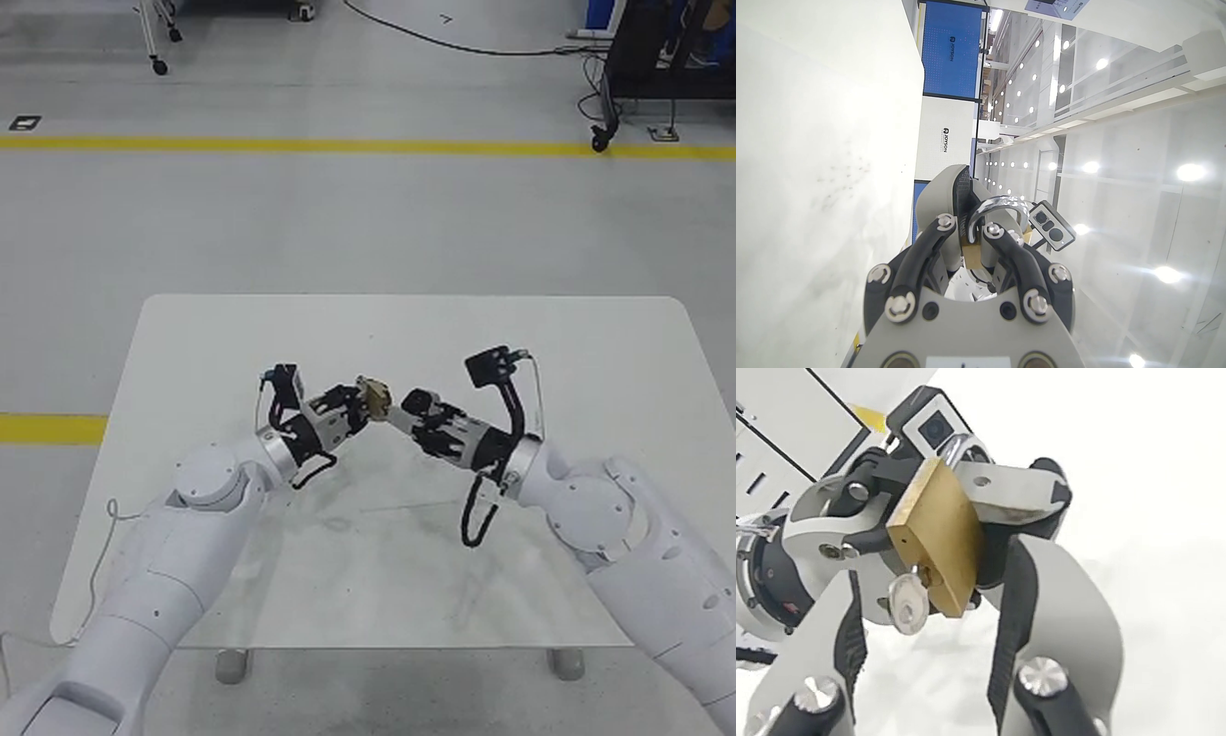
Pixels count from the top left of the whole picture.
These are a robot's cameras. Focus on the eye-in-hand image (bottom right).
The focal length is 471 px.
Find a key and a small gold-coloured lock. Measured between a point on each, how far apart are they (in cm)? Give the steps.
Key: at (907, 600), depth ~ 14.7 cm
Small gold-coloured lock: at (937, 535), depth ~ 15.3 cm
Offset in the image plane ~ 2.3 cm
Depth offset = 15.3 - 14.7 = 0.6 cm
Straight-line distance = sqrt(offset in the image plane**2 + depth offset**2) = sqrt(2.3**2 + 0.6**2) = 2.4 cm
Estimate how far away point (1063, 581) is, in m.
0.10
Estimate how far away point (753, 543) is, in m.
0.24
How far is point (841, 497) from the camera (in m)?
0.19
